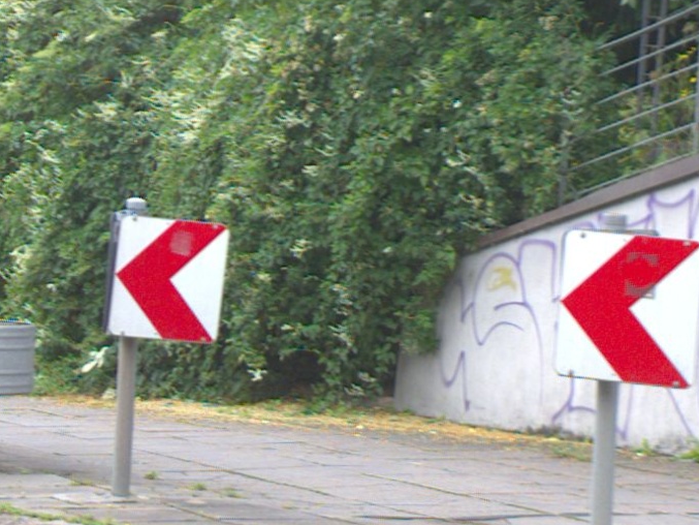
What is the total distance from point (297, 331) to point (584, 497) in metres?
6.34

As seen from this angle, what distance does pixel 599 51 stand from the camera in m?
20.0

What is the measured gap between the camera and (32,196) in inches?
926

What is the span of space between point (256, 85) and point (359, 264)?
131 cm

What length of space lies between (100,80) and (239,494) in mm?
8215

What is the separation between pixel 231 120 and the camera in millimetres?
21543

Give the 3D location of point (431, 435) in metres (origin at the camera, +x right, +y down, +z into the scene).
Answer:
(0.44, 0.93, 19.25)

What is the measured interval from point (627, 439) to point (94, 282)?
16.2ft

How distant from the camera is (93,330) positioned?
22914mm

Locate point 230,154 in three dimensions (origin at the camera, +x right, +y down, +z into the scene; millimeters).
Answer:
(-721, -649, 21524)

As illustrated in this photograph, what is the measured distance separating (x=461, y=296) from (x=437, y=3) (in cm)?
172

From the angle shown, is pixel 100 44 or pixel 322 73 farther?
pixel 100 44

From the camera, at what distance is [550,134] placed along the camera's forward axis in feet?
65.9

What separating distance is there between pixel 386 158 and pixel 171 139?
2.51 metres

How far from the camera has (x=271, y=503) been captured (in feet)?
49.5

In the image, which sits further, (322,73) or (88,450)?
(322,73)

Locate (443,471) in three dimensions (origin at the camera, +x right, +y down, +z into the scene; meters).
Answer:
(0.45, 0.99, 16.99)

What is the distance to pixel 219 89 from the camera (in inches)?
863

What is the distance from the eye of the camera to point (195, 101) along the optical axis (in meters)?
22.5

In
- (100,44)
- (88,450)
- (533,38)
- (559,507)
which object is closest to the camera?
(559,507)

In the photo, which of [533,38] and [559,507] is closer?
[559,507]

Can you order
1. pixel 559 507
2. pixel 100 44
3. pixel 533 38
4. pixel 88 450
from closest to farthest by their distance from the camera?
pixel 559 507 < pixel 88 450 < pixel 533 38 < pixel 100 44

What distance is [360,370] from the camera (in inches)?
830
